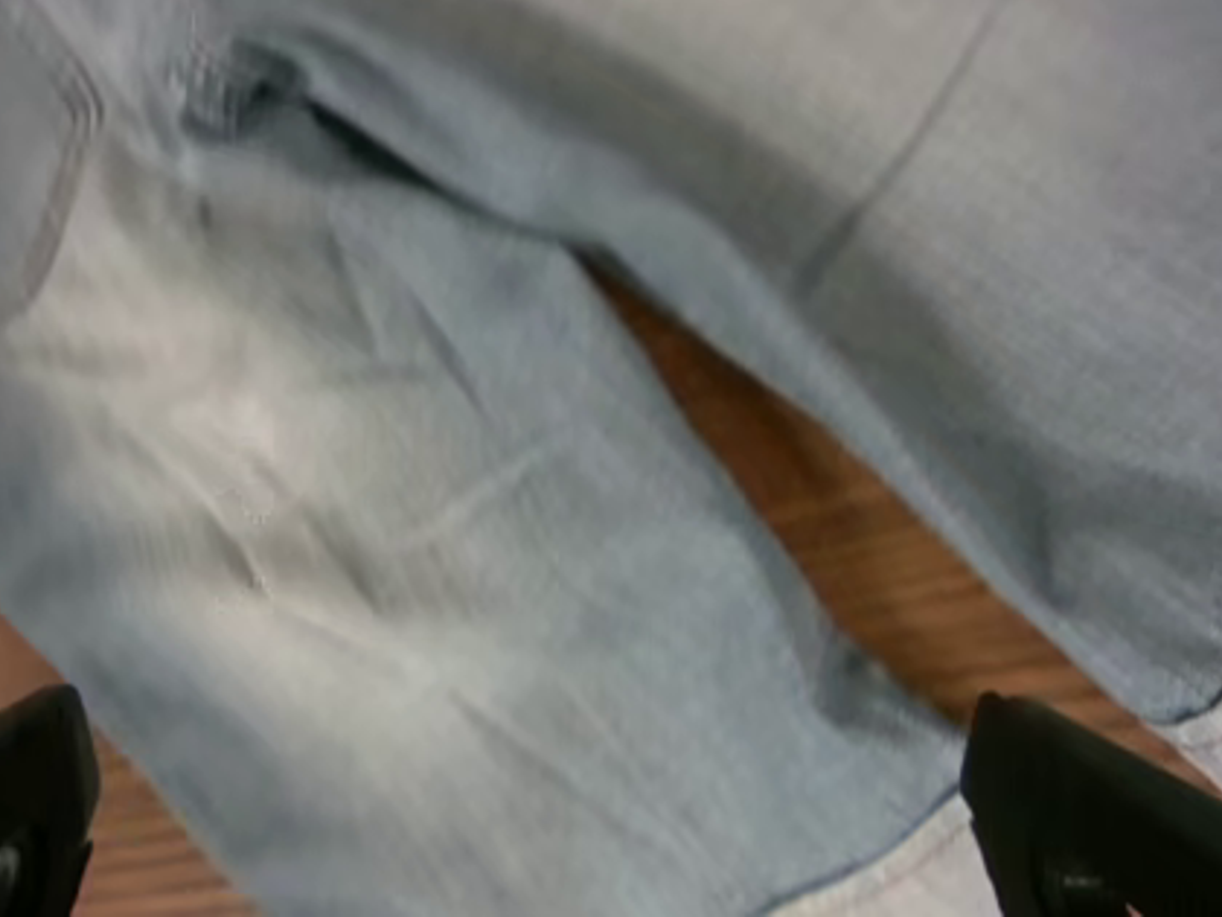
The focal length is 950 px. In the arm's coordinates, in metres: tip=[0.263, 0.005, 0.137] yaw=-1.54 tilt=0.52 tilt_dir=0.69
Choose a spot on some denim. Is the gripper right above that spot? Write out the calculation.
Denim: at (1013, 135)
Going straight down, the gripper lands at: (751, 516)
Offset right in the image ≈ 0.059 m
Offset up in the image ≈ 0.090 m
Image right, in the arm's axes = (cos(yaw), sin(yaw)) = (cos(-1.54), sin(-1.54)) = (0.031, -1.000)
Image up, in the arm's axes = (-sin(yaw), cos(yaw)) = (1.000, 0.031)
Move = offset right × image right + offset up × image up = 0.059 × (0.031, -1.000) + 0.090 × (1.000, 0.031) = (0.092, -0.056) m
Target = tip + move = (0.263, 0.005) + (0.092, -0.056) = (0.355, -0.051) m
Length of the move = √(0.092² + (-0.056)²) = 0.108 m
Lined up (within 0.02 m)? 0.108 ≥ 0.02, so no
